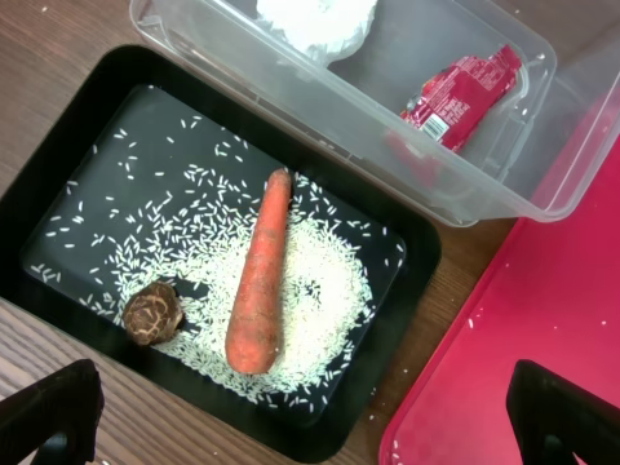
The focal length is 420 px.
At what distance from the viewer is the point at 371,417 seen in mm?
322

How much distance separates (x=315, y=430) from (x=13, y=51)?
357 mm

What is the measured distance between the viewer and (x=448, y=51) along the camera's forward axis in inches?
14.10

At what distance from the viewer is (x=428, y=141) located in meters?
0.239

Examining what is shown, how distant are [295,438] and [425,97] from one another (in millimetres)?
274

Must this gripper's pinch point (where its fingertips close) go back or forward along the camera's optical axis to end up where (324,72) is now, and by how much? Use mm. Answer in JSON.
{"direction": "forward", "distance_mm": 145}

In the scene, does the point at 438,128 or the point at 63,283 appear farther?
the point at 438,128

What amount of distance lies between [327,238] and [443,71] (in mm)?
162

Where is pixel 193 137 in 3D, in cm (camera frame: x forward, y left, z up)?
(31.8, 8.9, 7.2)

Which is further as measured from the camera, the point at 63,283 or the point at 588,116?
the point at 588,116

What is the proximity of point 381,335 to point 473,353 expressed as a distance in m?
0.087

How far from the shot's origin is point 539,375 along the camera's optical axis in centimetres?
8.5

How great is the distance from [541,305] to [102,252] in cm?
35.0

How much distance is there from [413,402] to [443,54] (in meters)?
0.288

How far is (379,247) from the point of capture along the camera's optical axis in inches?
13.08

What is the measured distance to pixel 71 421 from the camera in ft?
0.273

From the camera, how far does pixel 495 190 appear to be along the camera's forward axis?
244 millimetres

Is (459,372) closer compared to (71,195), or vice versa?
(71,195)

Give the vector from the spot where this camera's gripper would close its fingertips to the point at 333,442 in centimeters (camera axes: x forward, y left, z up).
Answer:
(18.3, -1.7, -10.6)

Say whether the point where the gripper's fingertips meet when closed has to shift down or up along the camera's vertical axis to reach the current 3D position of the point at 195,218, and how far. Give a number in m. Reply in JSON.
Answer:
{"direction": "up", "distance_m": 0.044}

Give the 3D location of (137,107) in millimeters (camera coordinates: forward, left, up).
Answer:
(314, 130, 94)

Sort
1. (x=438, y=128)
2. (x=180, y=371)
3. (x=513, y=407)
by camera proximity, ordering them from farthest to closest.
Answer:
(x=438, y=128)
(x=180, y=371)
(x=513, y=407)

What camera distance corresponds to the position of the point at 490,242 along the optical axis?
350 mm

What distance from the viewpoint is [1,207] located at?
10.04 inches

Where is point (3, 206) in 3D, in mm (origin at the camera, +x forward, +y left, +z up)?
(256, 190, 16)

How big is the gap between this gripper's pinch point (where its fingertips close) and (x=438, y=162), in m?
0.185

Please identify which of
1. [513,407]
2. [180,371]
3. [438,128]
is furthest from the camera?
[438,128]
